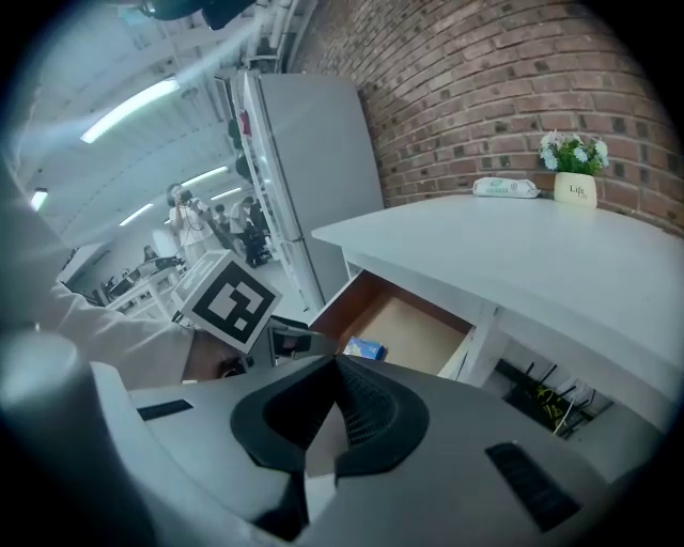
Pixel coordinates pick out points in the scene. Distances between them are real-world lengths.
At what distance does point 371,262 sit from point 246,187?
4.709m

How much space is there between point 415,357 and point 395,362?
1.55 inches

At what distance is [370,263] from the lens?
294 mm

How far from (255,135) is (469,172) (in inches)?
36.29

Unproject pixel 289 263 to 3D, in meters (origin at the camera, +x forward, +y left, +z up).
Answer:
(1.225, 0.403, 0.076)

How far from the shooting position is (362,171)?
0.735 metres

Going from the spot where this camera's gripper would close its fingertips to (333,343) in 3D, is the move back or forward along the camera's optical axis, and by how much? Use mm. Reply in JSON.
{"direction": "forward", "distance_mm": 98}

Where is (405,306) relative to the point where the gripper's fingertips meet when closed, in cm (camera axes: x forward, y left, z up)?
(26.2, -16.3, -2.7)

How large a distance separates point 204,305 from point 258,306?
0.044 m

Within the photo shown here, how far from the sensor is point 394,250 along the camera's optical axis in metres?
0.150

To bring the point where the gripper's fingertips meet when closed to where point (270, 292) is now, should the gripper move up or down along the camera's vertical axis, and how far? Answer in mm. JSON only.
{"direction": "up", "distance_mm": 35}

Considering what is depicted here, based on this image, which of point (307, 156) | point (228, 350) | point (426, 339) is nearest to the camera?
point (228, 350)

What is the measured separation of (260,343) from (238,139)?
1698mm

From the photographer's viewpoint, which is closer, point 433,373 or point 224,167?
point 433,373

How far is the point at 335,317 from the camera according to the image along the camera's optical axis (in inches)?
15.59

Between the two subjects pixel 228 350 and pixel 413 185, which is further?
pixel 413 185

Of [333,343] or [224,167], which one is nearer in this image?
[333,343]

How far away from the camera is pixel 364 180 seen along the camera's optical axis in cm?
75.3

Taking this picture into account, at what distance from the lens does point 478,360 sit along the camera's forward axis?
137mm

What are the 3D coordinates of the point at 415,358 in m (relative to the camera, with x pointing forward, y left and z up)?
(0.269, -0.141, -0.162)

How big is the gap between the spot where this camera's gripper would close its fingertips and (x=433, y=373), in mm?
239

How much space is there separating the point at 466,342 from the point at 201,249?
7.142 feet

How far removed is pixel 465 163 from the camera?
0.438 meters

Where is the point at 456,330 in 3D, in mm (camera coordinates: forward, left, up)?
(256, -219, -109)

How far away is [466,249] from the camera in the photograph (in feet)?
0.379

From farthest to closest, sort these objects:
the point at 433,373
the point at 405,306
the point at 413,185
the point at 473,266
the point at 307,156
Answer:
the point at 413,185, the point at 307,156, the point at 405,306, the point at 433,373, the point at 473,266

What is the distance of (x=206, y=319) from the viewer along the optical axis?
10.0 centimetres
